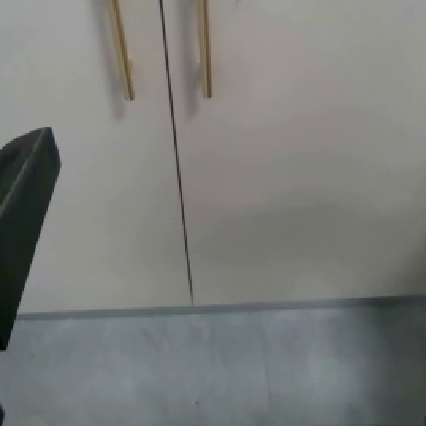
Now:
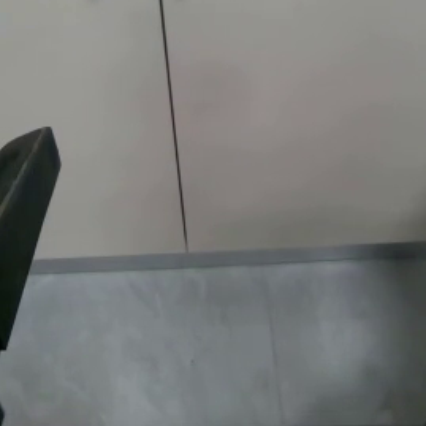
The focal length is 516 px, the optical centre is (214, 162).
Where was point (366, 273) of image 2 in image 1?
[353, 318]
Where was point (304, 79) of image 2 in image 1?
[295, 176]
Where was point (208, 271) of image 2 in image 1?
[211, 316]
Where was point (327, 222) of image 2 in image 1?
[316, 281]
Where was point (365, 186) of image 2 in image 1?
[348, 253]
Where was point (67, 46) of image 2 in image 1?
[93, 154]
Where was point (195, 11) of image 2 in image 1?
[202, 129]
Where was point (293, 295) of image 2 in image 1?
[287, 339]
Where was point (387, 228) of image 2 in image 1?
[369, 285]
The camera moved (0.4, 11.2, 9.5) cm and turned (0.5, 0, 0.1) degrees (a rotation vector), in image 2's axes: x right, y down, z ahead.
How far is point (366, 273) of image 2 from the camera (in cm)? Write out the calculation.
Match in image 1: (353, 318)
Lens distortion: small
With the camera's turn undone = (353, 318) rotated by (-0.5, 0, -0.1) degrees = (354, 323)
Shift in y = 323 - 273 = 50 px
Pixels from centre = 323 - 162 = 161 px
Depth = (focal length × move down - pixels from centre × move ahead) / shift = (516 × 11.2 - 161 × 9.5) / 50 = (5779.2 - 1529.5) / 50 = 4249.7 / 50 = 85.0 cm
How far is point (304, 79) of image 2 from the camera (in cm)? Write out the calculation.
Match in image 1: (295, 176)
Lens distortion: small
With the camera's turn undone = (295, 176) rotated by (-0.5, 0, -0.1) degrees = (295, 180)
Shift in y = 180 - 79 = 101 px
Pixels from centre = 180 - 162 = 18 px
Depth = (focal length × move down - pixels from centre × move ahead) / shift = (516 × 11.2 - 18 × 9.5) / 101 = (5779.2 - 171) / 101 = 5608.2 / 101 = 55.5 cm
